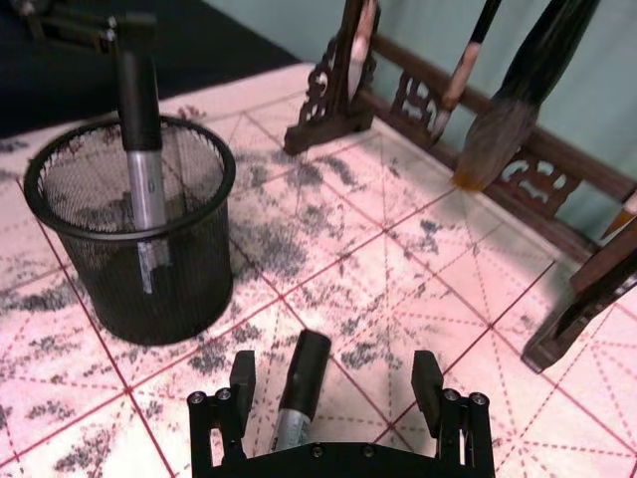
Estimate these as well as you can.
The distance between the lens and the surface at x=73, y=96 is 14.3 inches.
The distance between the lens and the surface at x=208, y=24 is 19.9 inches.
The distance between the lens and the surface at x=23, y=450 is 7.0 inches.
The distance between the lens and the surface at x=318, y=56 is 18.2 inches.
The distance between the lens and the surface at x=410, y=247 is 11.5 inches.
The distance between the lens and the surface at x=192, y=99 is 15.2 inches.
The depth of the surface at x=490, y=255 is 11.7 inches.
